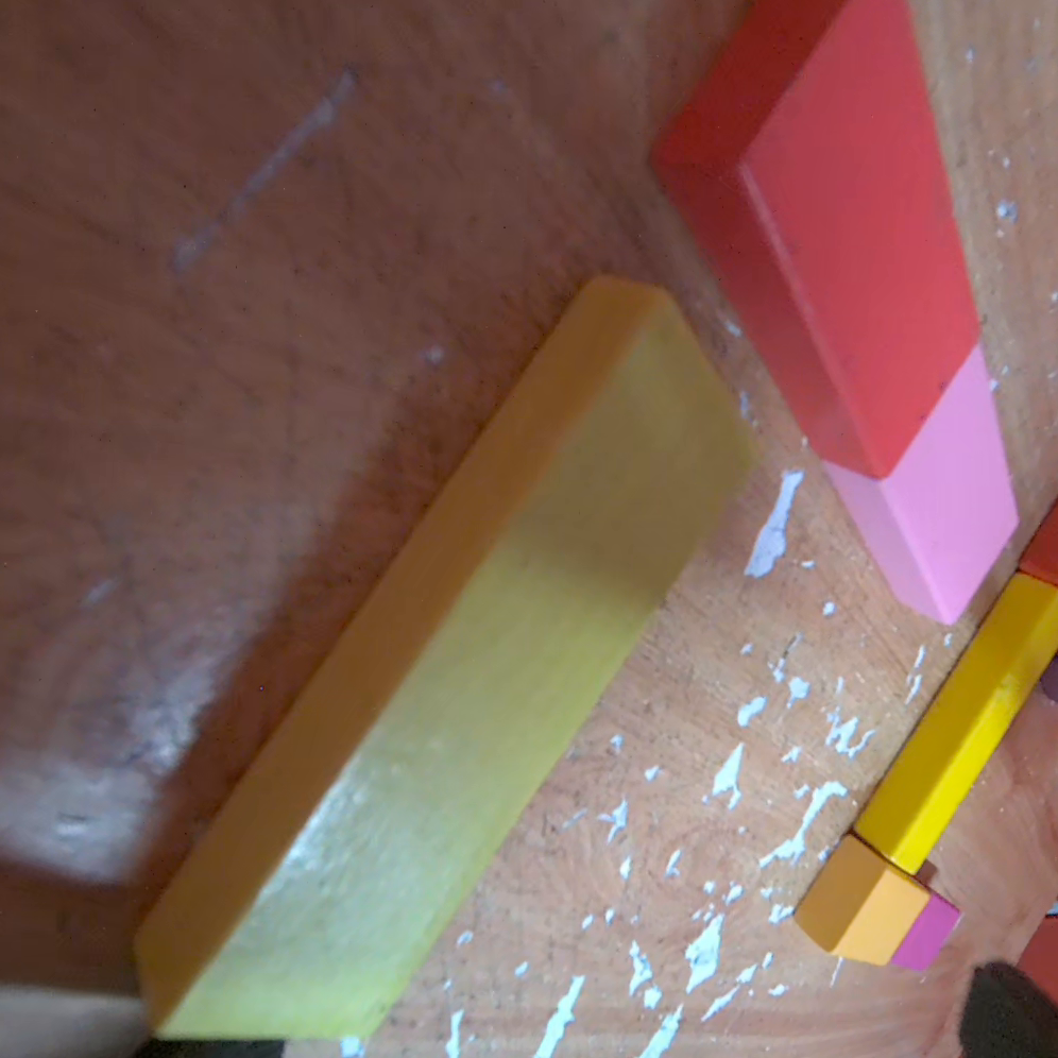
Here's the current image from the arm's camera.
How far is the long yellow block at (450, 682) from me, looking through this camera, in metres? about 0.078 m
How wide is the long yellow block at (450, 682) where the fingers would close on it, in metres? about 0.030 m
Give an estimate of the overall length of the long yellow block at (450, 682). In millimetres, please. about 89 mm
